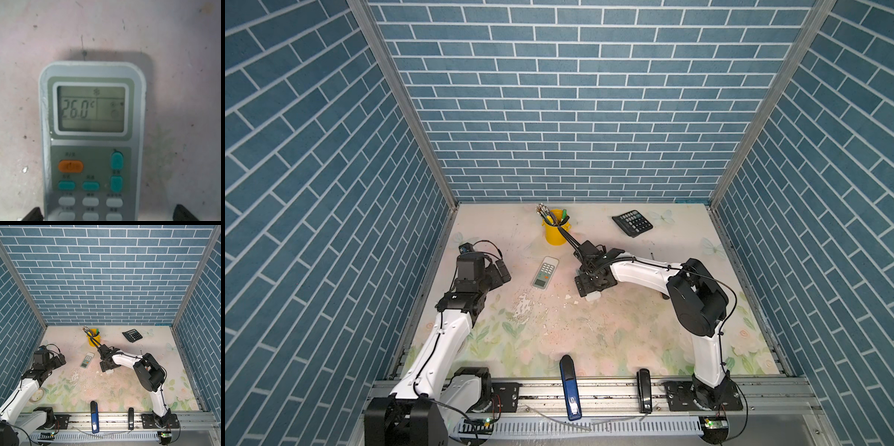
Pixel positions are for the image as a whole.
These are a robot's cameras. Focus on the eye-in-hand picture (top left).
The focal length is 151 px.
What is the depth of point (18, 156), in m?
0.099
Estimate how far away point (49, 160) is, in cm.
8.4
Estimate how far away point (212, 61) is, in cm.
8.9
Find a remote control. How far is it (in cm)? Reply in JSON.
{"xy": [91, 150], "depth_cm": 8.3}
